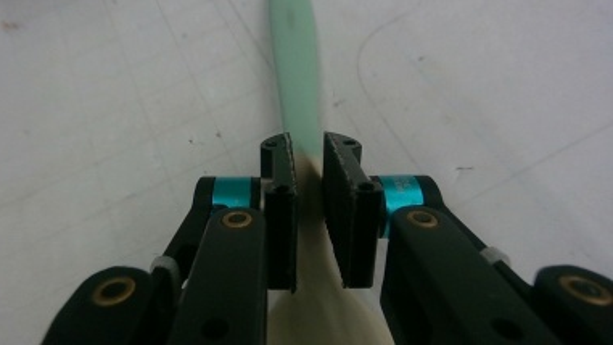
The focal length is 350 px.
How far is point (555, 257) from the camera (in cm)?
10.1
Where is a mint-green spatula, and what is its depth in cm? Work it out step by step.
Position in the image: (296, 47)
Edges: (276, 71), (319, 65)
Size in pixels = sqrt((319 - 276)^2 + (71 - 65)^2) = 43 px
True size: about 1.8 cm
Distance from the camera = focal length * true size / size in pixels = 350 * 1.8 / 43 = 14.7 cm
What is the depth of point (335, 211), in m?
0.09
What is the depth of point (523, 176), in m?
0.11
